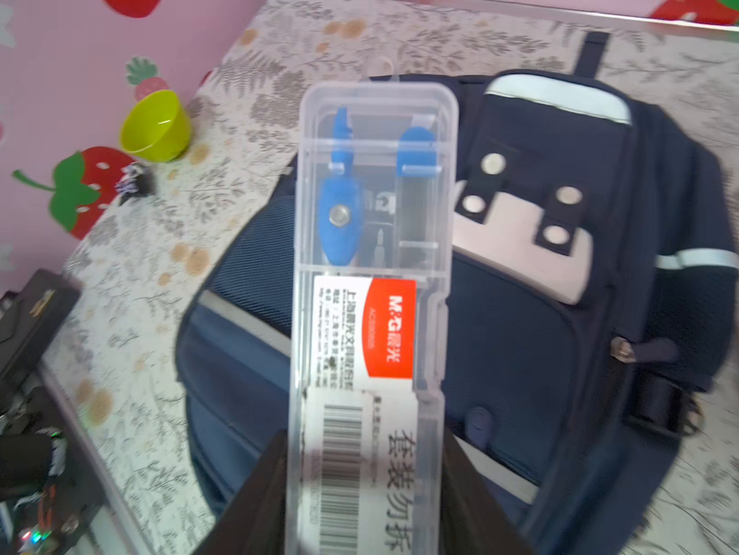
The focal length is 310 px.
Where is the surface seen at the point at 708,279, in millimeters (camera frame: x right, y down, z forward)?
(211, 1, 198)

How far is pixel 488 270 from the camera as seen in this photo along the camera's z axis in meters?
0.202

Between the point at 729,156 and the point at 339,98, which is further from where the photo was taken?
the point at 729,156

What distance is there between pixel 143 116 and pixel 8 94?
0.520 ft

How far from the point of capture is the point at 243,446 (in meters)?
0.185

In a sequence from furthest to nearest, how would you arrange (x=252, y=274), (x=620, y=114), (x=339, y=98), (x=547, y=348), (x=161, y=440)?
(x=161, y=440) → (x=620, y=114) → (x=252, y=274) → (x=547, y=348) → (x=339, y=98)

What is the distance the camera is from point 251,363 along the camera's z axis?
19.8 cm

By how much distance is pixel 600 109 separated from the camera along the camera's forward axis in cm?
25.2

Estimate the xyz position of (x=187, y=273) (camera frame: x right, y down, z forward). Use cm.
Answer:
(-24.8, -0.5, 41.6)

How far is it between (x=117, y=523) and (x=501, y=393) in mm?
419

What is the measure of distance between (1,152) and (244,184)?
0.361m

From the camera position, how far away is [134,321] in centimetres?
41.6

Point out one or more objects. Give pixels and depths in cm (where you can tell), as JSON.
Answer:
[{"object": "clear case", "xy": [371, 287]}, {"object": "glossy yellow-green bowl", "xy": [154, 126], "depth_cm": 49.6}]

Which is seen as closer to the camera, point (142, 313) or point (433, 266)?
point (433, 266)

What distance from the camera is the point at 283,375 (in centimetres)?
19.2

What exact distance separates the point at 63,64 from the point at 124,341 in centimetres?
40.4

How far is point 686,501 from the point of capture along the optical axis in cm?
22.0

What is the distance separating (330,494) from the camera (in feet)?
0.232
